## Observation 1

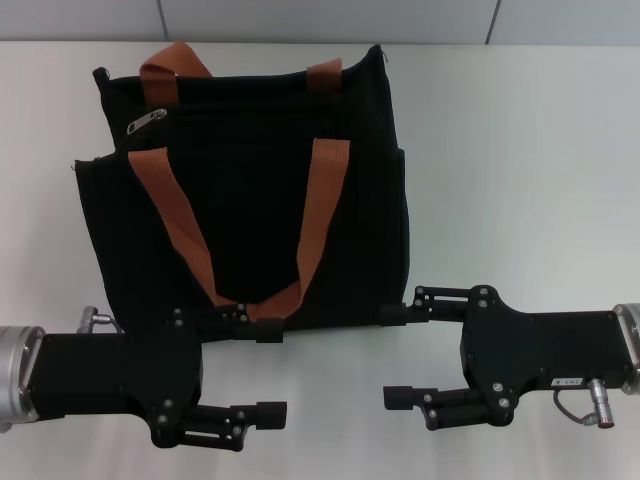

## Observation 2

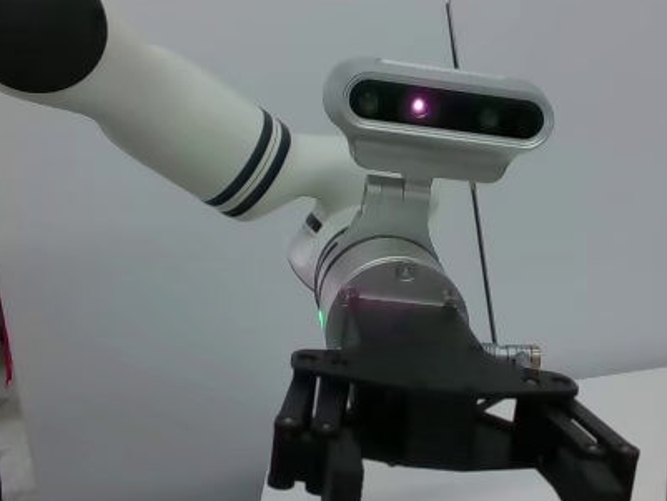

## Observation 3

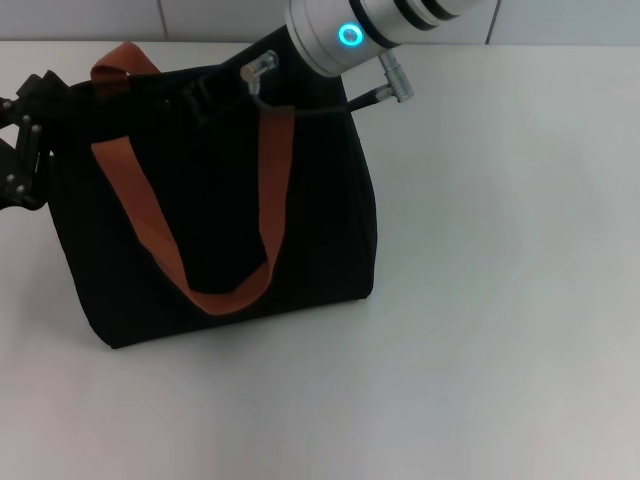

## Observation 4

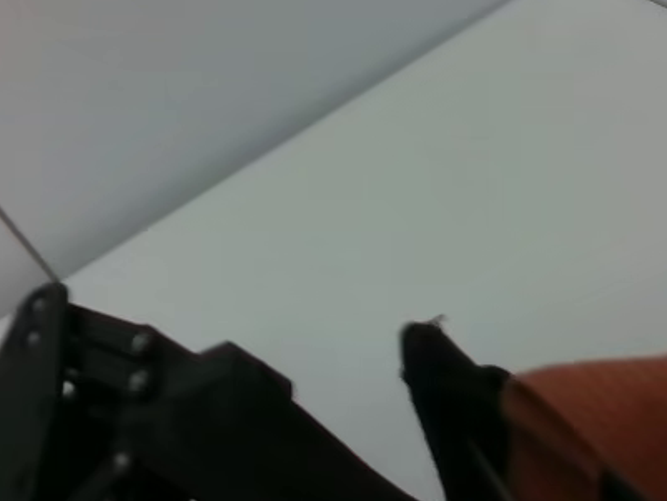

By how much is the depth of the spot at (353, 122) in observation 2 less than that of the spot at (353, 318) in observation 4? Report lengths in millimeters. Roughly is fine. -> 83 mm
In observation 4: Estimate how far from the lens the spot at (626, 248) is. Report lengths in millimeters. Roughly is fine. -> around 469 mm
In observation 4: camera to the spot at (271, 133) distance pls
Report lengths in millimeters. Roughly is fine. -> around 665 mm
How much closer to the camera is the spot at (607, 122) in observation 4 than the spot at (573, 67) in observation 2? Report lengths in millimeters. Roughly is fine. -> 249 mm
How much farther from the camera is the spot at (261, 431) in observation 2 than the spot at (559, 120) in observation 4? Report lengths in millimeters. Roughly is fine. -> 296 mm
